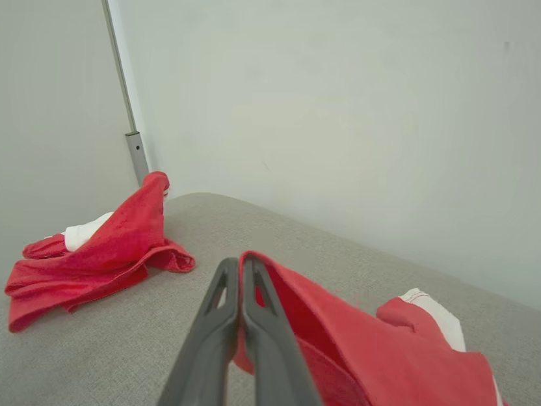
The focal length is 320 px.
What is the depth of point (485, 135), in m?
0.401
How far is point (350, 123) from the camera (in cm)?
52.4
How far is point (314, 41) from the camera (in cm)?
51.3
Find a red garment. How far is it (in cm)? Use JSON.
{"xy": [62, 278], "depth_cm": 36.7}
